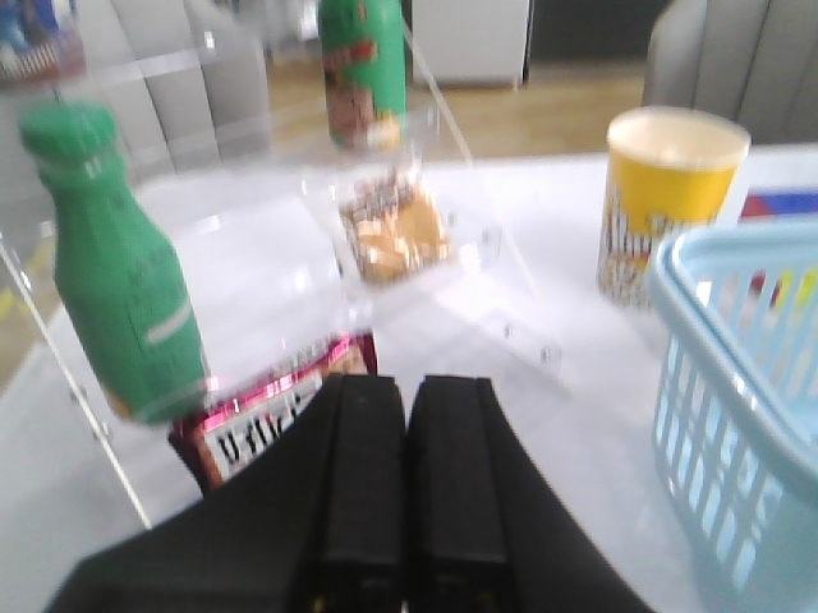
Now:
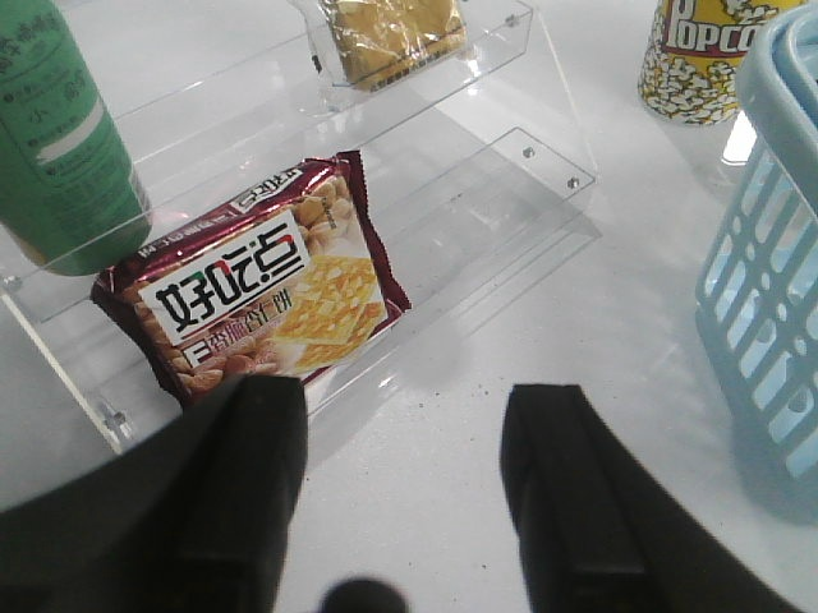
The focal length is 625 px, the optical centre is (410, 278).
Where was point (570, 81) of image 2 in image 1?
[541, 274]
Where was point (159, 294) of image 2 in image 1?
[218, 439]
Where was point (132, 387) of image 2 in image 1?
hidden
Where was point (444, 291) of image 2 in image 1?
hidden
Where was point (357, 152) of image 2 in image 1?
[370, 333]
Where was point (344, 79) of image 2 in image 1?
[360, 280]
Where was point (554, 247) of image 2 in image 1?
[533, 408]
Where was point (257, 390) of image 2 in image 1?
on the gripper
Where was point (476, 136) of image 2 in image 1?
[465, 318]
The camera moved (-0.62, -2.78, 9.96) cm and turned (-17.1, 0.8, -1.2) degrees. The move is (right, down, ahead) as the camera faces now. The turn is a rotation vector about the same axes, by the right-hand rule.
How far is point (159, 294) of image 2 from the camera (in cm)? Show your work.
Match in image 1: (218, 439)
Lens distortion: small
With the camera's turn undone = (218, 439) rotated by (17.1, -0.8, 1.2) degrees = (213, 245)
Disparity in x = 213 - 159 = 54 px
Pixels from centre = 213 - 410 = -197 px
Depth = (focal length * move right - pixels from centre * move ahead) / disparity = (625 * (-0.62) - (-197) * 9.96) / 54 = (-387.5 - (-1962.12)) / 54 = 1574.62 / 54 = 29.2 cm
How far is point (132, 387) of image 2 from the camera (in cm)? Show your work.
Match in image 1: hidden, so can't triangulate
Estimated depth ~ 39.2 cm
